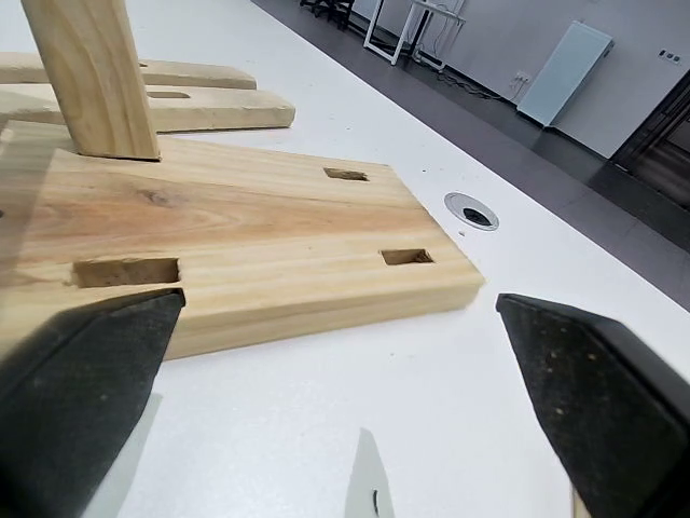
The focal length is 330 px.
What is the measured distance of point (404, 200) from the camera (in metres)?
0.231

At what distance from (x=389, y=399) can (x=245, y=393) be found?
0.063m

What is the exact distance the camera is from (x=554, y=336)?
7.2cm

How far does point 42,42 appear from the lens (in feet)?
0.418

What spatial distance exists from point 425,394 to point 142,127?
18.9 cm

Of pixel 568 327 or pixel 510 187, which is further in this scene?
pixel 510 187

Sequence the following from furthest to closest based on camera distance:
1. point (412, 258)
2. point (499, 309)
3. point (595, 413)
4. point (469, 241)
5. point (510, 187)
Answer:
1. point (510, 187)
2. point (469, 241)
3. point (412, 258)
4. point (499, 309)
5. point (595, 413)

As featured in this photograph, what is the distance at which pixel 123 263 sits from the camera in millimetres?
128

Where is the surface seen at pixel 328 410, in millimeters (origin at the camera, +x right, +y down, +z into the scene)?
(-6, 55, 135)

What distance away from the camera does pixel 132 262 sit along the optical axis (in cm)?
12.9

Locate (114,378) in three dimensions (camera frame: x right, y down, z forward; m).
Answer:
(-0.048, 0.021, 0.068)

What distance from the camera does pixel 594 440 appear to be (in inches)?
2.39

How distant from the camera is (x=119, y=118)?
155mm

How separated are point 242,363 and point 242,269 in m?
0.040

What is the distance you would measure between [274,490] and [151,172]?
15.7 centimetres

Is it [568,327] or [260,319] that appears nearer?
[568,327]

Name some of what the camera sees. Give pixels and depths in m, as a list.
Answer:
- board (248,228): 0.161 m
- leg (91,71): 0.140 m

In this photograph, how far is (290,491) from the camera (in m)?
0.112
